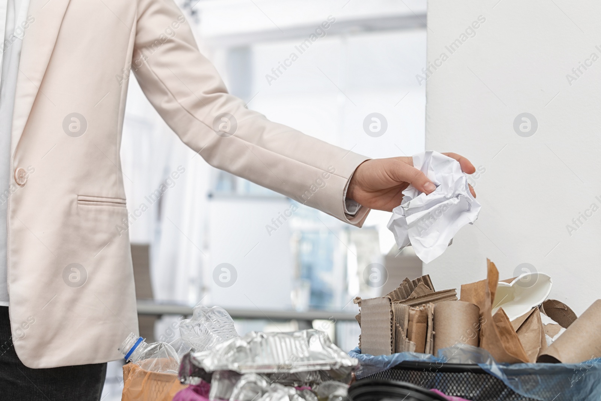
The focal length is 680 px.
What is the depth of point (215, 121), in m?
1.057
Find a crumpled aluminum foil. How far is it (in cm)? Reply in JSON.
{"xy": [275, 358], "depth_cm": 67.3}
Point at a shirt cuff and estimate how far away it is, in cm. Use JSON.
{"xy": [350, 202], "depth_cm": 100.2}
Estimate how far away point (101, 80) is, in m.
1.033
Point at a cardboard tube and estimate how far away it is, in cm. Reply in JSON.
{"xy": [455, 324], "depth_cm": 78.3}
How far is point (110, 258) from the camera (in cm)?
101.9
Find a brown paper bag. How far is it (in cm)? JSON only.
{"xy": [496, 324], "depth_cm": 78.3}
